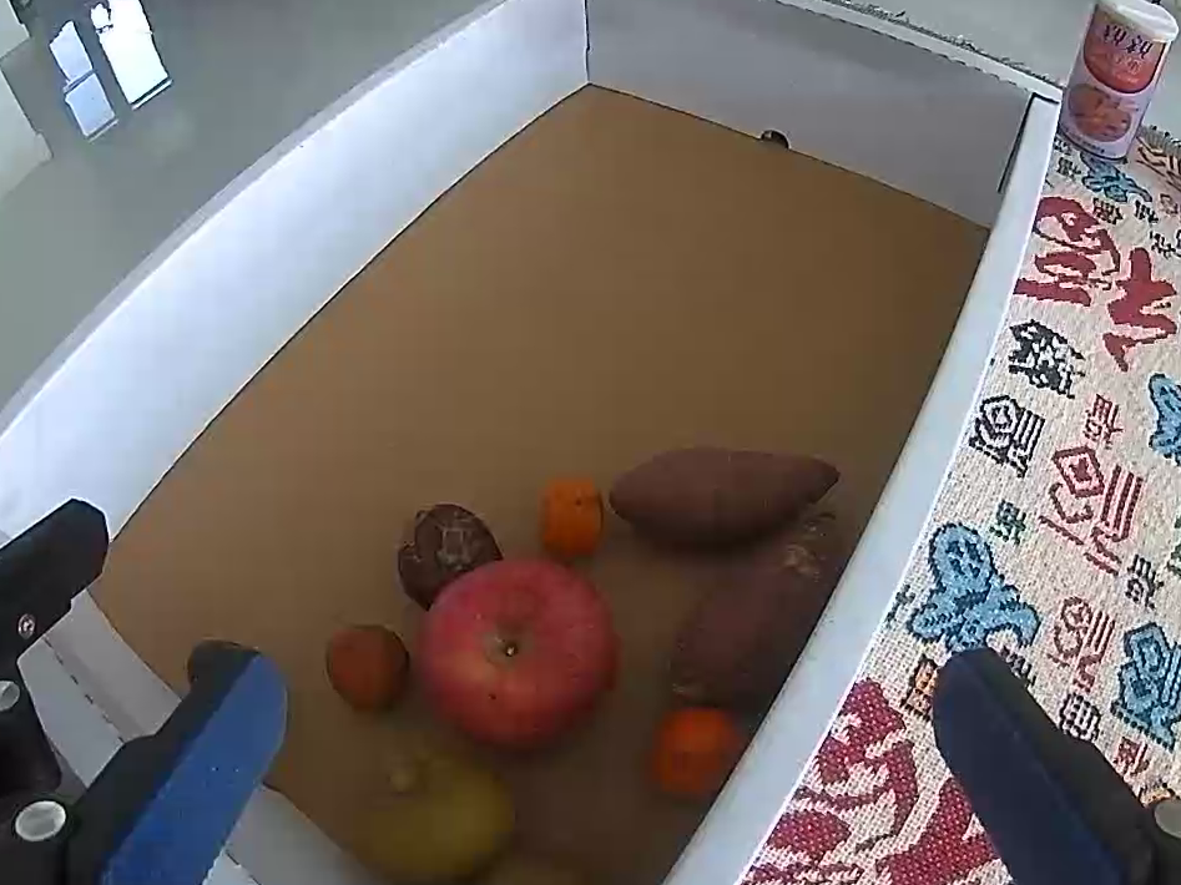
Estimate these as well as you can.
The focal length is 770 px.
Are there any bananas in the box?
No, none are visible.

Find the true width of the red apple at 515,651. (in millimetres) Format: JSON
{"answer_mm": 69}

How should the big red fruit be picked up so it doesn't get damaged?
Grip its sides gently to avoid bruising.

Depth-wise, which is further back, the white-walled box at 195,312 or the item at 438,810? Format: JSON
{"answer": "white-walled box"}

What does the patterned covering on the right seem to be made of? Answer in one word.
Fabric

